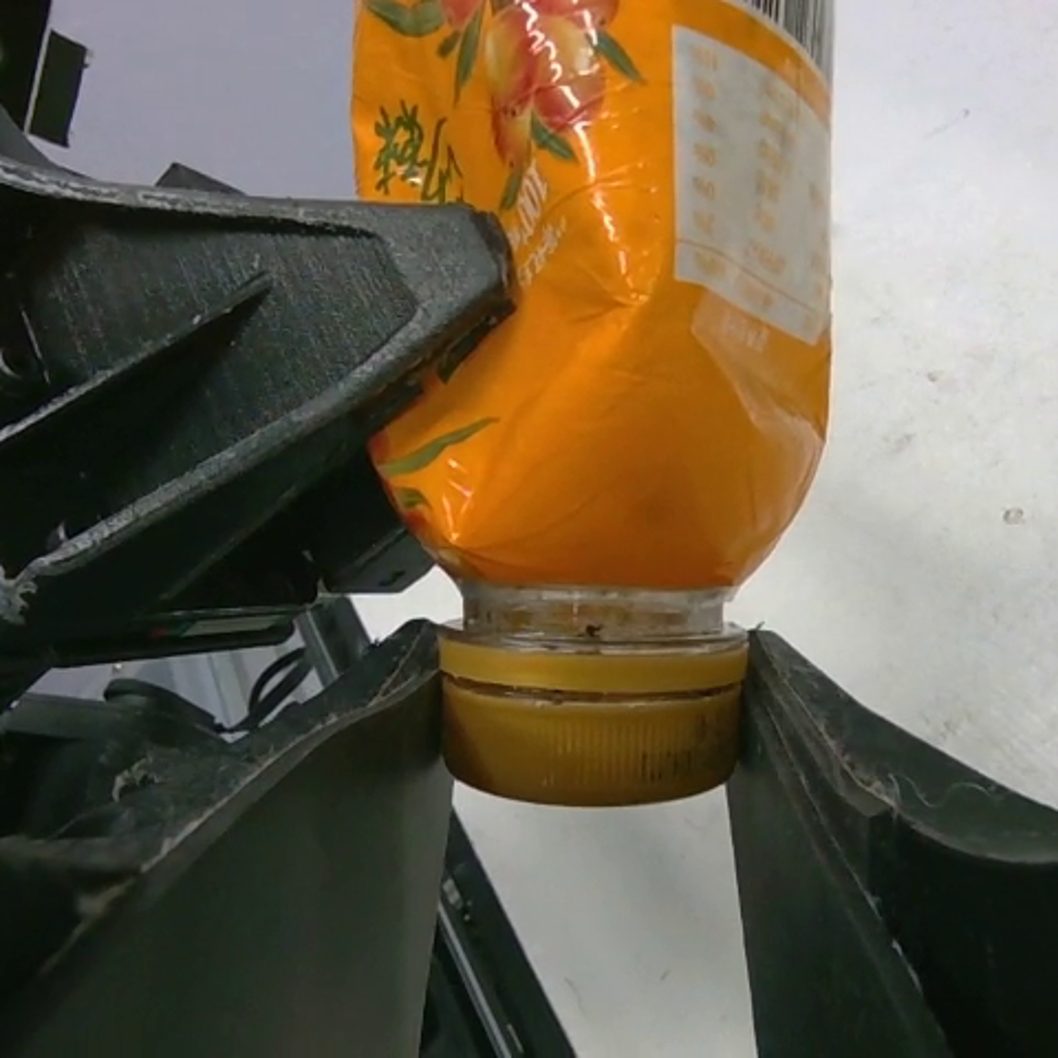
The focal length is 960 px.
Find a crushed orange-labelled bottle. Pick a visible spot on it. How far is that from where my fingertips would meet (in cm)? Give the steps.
Where the fingertips would meet: at (590, 645), depth ≈ 14.9 cm
Crushed orange-labelled bottle: at (600, 452), depth ≈ 10.6 cm
Ahead = object depth - fingertip depth = 10.6 - 14.9 = -4.3 cm
Right of the fingertips ≈ 0.2 cm
Down from the fingertips ≈ -2.6 cm
Total distance = √(ahead² + right² + down²) = √((-4.3)² + 0.2² + (-2.6)²) = 5.0 cm
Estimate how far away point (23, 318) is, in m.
0.145
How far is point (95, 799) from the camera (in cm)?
32.1
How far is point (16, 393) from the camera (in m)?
0.138
